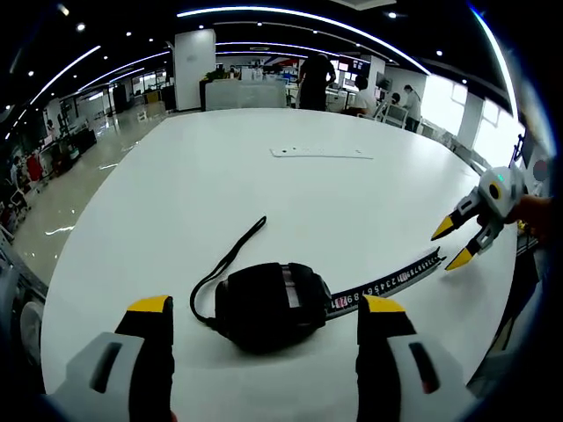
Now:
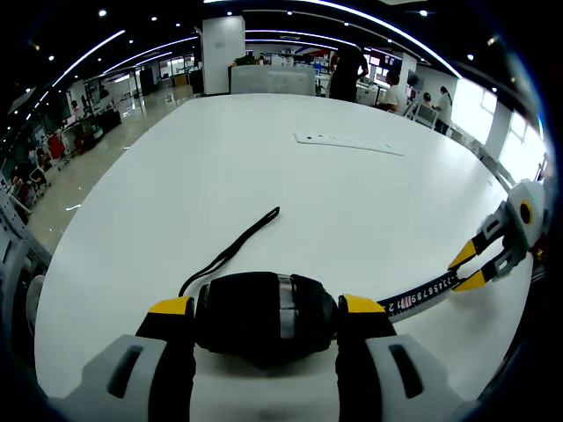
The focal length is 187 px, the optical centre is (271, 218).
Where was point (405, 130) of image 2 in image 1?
[376, 134]
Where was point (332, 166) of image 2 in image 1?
[308, 176]
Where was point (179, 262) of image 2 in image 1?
[182, 273]
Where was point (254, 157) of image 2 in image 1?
[237, 173]
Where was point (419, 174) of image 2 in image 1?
[389, 174]
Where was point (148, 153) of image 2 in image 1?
[133, 174]
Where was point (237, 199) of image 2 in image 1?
[227, 212]
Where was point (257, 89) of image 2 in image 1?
[230, 104]
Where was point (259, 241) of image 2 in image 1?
[252, 247]
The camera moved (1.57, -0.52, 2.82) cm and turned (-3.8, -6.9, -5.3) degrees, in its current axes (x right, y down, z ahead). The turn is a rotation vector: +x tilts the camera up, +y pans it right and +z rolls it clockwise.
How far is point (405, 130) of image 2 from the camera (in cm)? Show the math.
Match in image 1: (376, 134)
Lens distortion: too large to triangulate
Estimated depth ~ 57.0 cm
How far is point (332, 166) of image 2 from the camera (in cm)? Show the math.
Match in image 1: (308, 176)
Lens distortion: small
Corrected for the turn = (308, 176) rotated by (3.8, 6.9, 5.3) degrees = (337, 166)
Parallax in x = 337 - 332 = 5 px, too small to triangulate
Estimated depth ~ 31.7 cm
